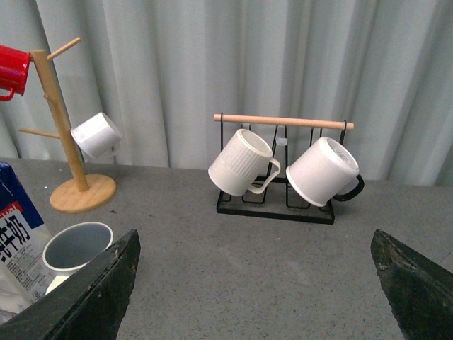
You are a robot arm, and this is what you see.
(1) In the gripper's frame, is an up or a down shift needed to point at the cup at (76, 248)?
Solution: Down.
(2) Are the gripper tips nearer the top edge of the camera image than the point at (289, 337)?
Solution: Yes.
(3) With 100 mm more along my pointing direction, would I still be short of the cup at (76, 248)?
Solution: Yes.
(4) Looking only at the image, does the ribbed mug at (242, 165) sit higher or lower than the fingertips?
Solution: Higher.
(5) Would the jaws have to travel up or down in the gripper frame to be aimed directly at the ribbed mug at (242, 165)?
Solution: Down.
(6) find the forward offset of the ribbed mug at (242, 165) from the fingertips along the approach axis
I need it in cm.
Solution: 34.2 cm.
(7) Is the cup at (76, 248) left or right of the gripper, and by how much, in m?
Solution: 0.215 m left.
